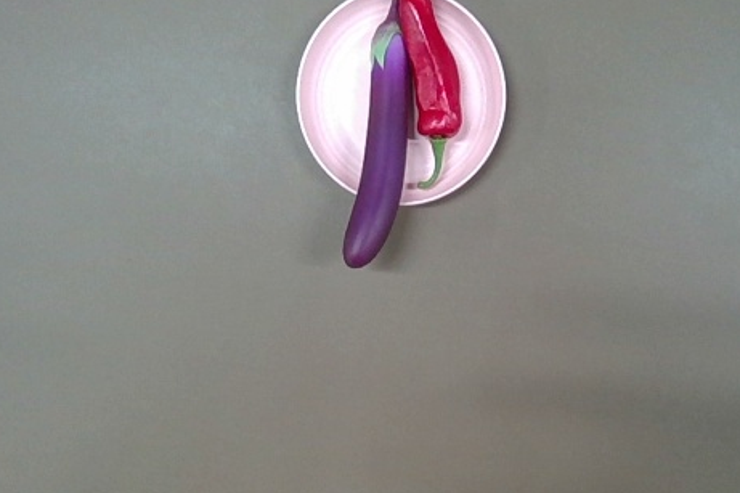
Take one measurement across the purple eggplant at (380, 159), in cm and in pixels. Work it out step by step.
Real size ≈ 21.3 cm
Endpoints: (366, 264), (399, 32)
Size in the image = √((399 − 366)² + (264 − 32)²) = 234 px
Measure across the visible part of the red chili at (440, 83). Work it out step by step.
Real size ≈ 4.0 cm
Endpoints: (415, 86), (458, 81)
Size in the image = √((458 − 415)² + (86 − 81)²) = 43 px
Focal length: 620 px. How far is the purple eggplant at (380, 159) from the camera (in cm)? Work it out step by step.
Distance = focal length × real size ÷ size in the image = 620 × 21.3 ÷ 234 = 56.4 cm
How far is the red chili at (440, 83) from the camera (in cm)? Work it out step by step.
Distance = focal length × real size ÷ size in the image = 620 × 4.0 ÷ 43 = 57.7 cm
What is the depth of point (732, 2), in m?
0.589
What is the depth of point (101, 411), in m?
0.686
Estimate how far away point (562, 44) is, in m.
0.599
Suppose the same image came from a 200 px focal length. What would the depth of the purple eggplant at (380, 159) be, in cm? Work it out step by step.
Distance = focal length × real size ÷ size in the image = 200 × 21.3 ÷ 234 = 18.2 cm
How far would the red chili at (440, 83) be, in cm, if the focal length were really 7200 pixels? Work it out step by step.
Distance = focal length × real size ÷ size in the image = 7200 × 4.0 ÷ 43 = 669.8 cm
